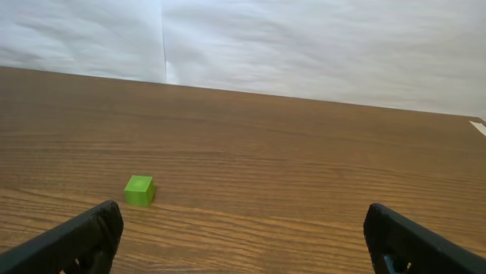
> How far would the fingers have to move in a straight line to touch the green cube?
Roughly 23.8cm
